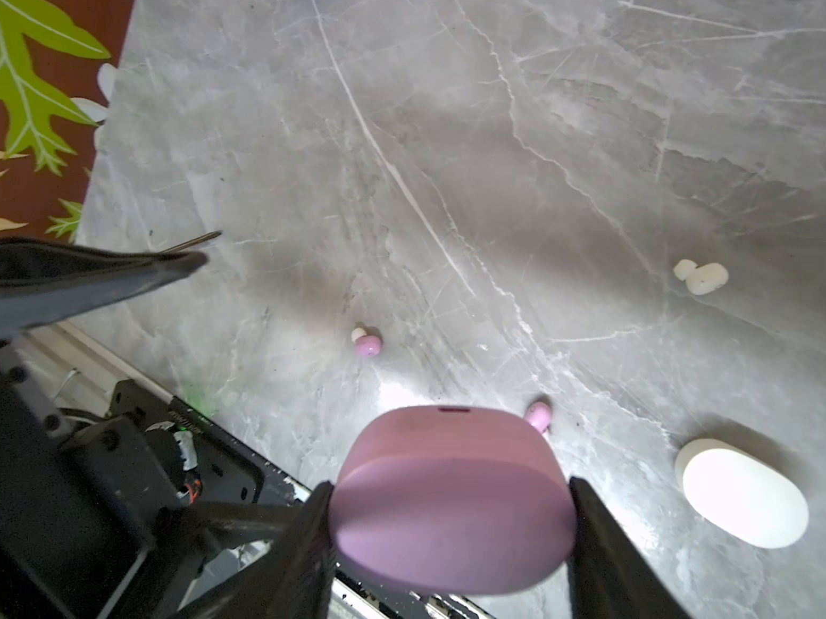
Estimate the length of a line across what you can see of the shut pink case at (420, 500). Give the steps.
True size ≈ 5.7 cm
Opposite edges: (330, 503), (571, 497)
Apparent size = √((571 - 330)² + (503 - 497)²) = 241 px
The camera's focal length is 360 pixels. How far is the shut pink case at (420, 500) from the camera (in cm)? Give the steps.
Depth = focal length × true size / apparent size = 360 × 5.7 / 241 = 8.5 cm
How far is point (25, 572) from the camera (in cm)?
11.8
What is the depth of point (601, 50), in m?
0.245
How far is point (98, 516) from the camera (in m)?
0.140
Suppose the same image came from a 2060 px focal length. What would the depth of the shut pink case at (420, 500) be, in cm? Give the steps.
Depth = focal length × true size / apparent size = 2060 × 5.7 / 241 = 48.7 cm
